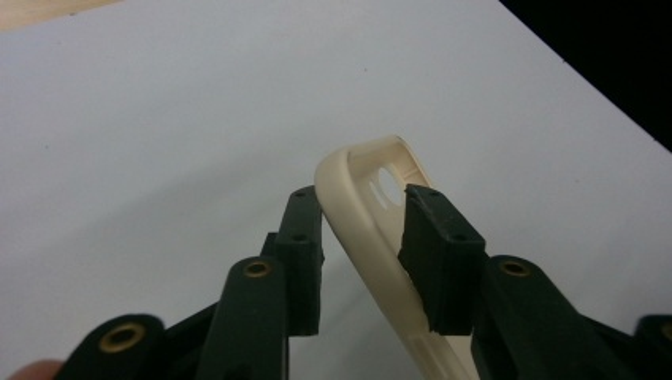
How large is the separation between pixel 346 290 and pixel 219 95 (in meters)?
0.164

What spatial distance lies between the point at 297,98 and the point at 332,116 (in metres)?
0.030

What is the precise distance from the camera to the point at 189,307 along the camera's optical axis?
0.188m

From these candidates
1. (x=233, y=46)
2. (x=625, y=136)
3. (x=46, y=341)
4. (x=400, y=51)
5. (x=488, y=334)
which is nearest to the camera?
(x=488, y=334)

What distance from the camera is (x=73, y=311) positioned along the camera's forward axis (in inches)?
6.86

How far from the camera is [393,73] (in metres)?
0.304

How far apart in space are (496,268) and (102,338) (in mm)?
73

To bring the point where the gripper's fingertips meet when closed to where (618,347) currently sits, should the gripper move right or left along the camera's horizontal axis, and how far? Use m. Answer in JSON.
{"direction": "right", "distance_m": 0.041}

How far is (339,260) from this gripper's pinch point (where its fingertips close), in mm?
115

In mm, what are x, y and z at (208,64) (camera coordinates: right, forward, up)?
(-96, 259, 95)

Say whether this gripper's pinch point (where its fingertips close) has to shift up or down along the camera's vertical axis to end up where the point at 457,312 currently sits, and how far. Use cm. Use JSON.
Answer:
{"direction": "down", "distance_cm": 2.1}

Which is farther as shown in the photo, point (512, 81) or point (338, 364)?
point (512, 81)

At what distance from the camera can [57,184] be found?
19.7cm

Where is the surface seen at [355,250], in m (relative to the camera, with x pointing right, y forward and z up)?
(0.005, 0.089, -0.016)

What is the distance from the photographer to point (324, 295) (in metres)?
0.210

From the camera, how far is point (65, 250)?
0.606 ft

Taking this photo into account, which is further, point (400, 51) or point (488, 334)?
point (400, 51)

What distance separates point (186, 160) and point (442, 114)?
0.687ft

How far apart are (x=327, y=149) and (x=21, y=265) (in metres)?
0.188

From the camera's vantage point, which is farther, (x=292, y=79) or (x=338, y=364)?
(x=292, y=79)

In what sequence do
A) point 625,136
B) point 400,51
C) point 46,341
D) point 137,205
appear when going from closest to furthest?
point 46,341 → point 137,205 → point 400,51 → point 625,136

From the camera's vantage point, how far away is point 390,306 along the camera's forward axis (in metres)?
0.088

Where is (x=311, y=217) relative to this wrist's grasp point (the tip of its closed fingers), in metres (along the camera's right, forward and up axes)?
(-0.016, -0.025, 0.000)

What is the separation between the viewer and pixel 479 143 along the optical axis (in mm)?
295

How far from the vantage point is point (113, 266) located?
0.187 metres

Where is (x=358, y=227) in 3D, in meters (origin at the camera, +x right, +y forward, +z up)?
(0.006, 0.088, -0.009)

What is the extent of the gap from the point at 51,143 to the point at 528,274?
0.255 metres
